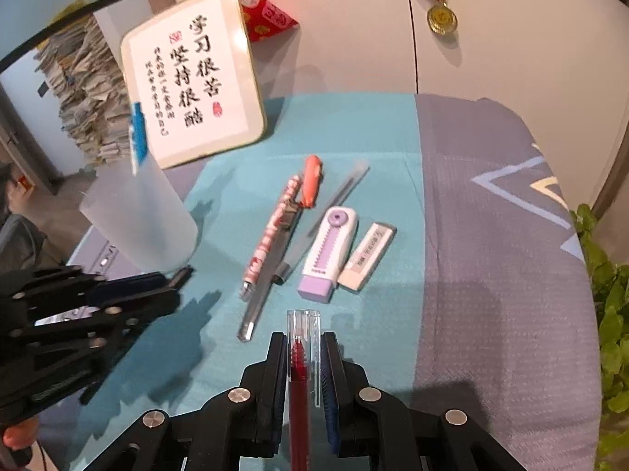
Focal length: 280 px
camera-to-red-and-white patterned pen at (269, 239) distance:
9 inches
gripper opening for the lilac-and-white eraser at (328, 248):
1 inch
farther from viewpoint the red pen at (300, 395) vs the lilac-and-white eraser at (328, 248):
the lilac-and-white eraser
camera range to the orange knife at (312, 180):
10 inches
